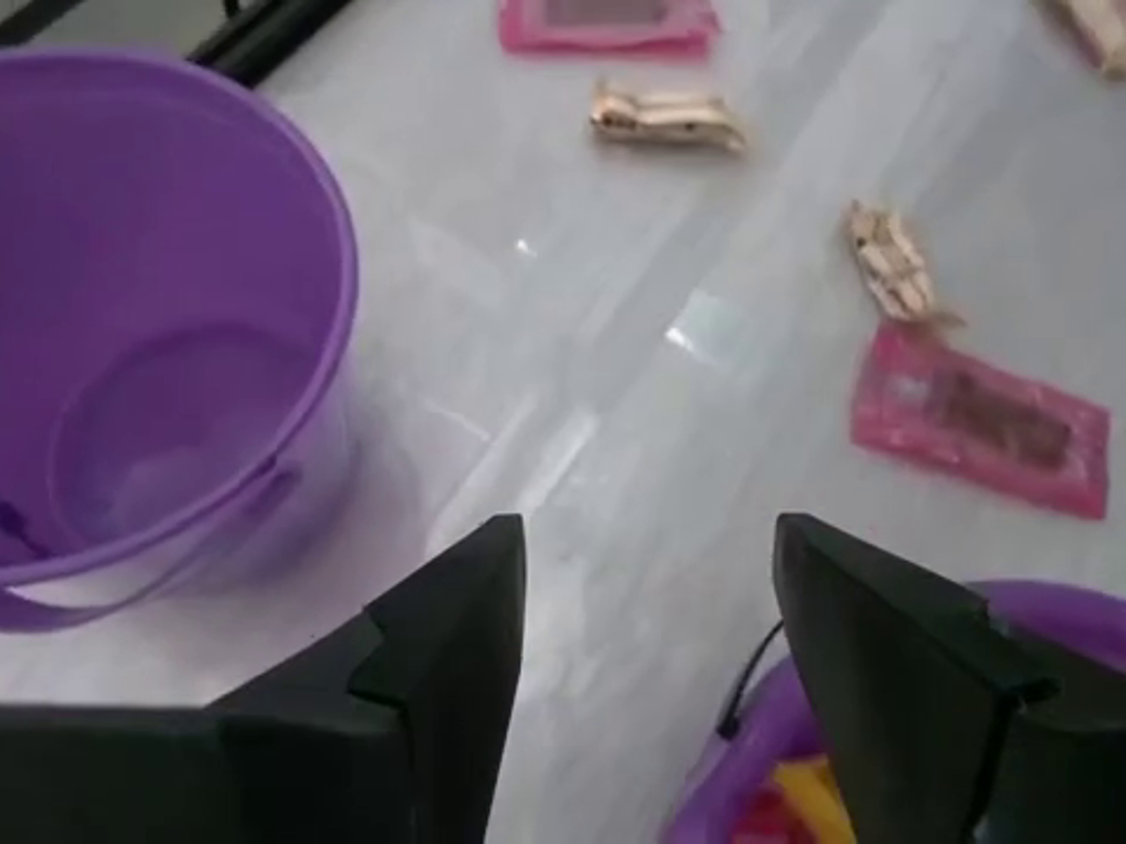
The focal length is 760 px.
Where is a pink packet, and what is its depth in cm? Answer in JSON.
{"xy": [948, 413], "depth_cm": 31.9}
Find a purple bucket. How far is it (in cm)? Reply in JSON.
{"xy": [95, 259], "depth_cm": 25.0}
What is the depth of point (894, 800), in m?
0.074
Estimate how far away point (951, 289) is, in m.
0.347
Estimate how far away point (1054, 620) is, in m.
0.155
